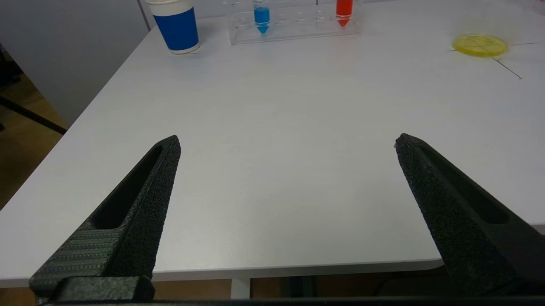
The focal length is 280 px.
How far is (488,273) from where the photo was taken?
0.068 meters

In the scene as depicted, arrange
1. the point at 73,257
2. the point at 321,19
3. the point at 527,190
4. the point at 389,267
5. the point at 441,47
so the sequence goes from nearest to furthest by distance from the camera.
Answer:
the point at 73,257 → the point at 389,267 → the point at 527,190 → the point at 441,47 → the point at 321,19

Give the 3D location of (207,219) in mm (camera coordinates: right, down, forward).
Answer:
(-56, 62, 249)

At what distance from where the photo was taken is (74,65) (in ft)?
2.687

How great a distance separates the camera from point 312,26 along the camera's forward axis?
511 mm

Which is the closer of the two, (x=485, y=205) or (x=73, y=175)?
(x=485, y=205)

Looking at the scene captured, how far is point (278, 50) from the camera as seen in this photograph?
1.585ft

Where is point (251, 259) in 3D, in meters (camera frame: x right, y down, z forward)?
(-0.015, 0.087, 0.218)

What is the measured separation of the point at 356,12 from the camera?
0.492 meters

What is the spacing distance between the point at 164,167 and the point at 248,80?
0.335 metres

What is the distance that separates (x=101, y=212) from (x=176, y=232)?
0.573ft

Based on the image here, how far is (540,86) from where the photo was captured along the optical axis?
34.6cm

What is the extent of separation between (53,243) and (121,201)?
0.752 feet

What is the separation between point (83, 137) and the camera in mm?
351

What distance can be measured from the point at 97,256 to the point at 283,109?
30.7 centimetres

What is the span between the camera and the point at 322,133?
317 millimetres

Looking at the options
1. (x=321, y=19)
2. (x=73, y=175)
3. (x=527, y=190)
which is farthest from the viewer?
(x=321, y=19)

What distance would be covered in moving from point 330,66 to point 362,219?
0.886ft

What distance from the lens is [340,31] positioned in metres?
0.505

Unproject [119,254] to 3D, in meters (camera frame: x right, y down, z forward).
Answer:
(-0.038, 0.026, 0.069)

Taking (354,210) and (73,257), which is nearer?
(73,257)

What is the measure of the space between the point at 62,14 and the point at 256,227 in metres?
0.825

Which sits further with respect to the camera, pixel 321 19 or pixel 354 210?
pixel 321 19
